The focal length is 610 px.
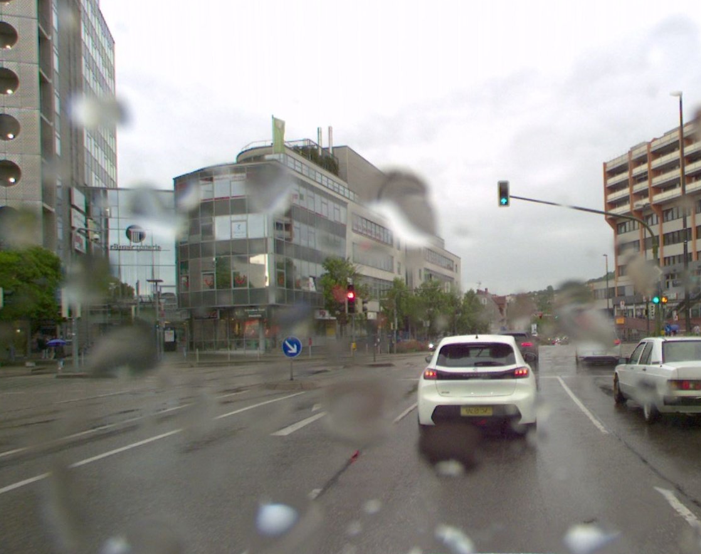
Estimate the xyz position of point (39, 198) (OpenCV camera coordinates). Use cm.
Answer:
(-2316, -570, 5337)

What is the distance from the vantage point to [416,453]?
7761 millimetres

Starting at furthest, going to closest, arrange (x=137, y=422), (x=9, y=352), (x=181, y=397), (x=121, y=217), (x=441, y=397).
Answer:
(x=121, y=217), (x=9, y=352), (x=181, y=397), (x=137, y=422), (x=441, y=397)

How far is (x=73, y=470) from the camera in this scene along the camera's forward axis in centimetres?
721

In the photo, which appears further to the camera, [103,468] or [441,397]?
[441,397]

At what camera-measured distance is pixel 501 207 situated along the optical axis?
23.0 m

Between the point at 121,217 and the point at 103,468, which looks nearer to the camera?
the point at 103,468

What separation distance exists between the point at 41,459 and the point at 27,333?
5113cm

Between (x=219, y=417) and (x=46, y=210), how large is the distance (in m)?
49.9

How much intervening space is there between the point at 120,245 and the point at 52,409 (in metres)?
54.3

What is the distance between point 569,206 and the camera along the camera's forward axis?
2271 centimetres

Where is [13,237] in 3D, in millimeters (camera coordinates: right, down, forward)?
(-22161, -2386, 47201)

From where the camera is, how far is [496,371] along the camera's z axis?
7798mm

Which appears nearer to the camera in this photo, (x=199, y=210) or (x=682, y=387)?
(x=682, y=387)

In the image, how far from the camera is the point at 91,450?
8339 millimetres

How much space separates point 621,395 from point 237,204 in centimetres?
4809

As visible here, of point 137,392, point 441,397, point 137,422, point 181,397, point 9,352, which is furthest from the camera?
point 9,352

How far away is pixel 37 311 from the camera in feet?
149

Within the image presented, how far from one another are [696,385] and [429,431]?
149 inches

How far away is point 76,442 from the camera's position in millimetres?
9107

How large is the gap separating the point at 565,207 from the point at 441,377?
55.7 feet

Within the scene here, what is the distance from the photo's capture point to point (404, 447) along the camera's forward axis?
7657 mm

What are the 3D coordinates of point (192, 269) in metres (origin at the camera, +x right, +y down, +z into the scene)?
(-15.56, -0.50, 68.05)
